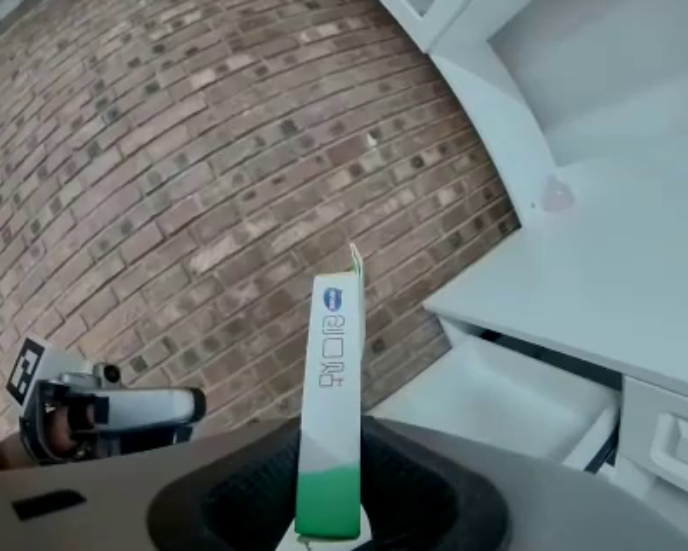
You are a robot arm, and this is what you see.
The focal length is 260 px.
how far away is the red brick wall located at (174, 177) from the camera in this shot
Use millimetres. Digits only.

524

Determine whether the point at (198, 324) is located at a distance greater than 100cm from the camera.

no

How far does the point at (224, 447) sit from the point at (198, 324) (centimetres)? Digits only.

57.1

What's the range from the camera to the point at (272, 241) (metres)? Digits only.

0.589

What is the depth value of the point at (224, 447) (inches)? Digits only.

2.8

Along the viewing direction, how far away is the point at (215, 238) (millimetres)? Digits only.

556

